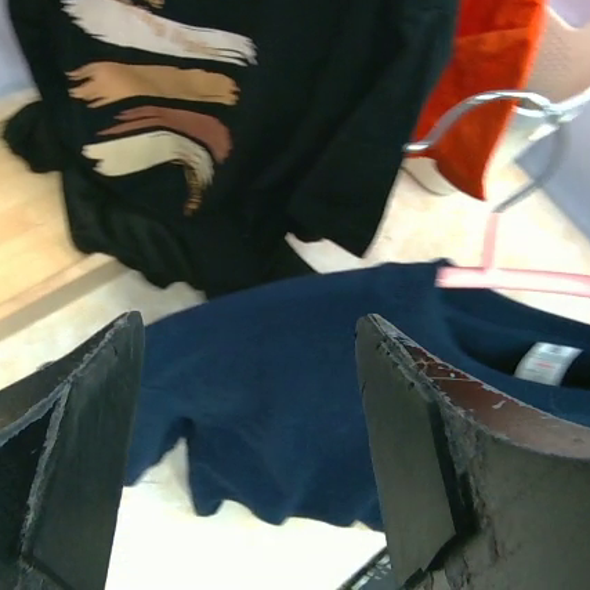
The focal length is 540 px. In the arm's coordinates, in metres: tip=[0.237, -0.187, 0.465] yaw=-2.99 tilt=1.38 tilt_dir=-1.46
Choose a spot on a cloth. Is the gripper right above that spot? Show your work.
Cloth: at (499, 26)
Spot straight below the gripper: (173, 491)
Offset right in the image ≈ 0.194 m
Offset up in the image ≈ 0.273 m
Image right, in the arm's axes = (cos(yaw), sin(yaw)) = (cos(-2.99), sin(-2.99)) = (-0.989, -0.151)
Image up, in the arm's axes = (-sin(yaw), cos(yaw)) = (0.151, -0.989)
Move = offset right × image right + offset up × image up = 0.194 × (-0.989, -0.151) + 0.273 × (0.151, -0.989) = (-0.151, -0.299) m
Target = tip + move = (0.237, -0.187) + (-0.151, -0.299) = (0.086, -0.486) m
Distance to move = √((-0.151)² + (-0.299)²) = 0.335 m
Lined up (within 0.02 m)? 0.335 ≥ 0.02, so no
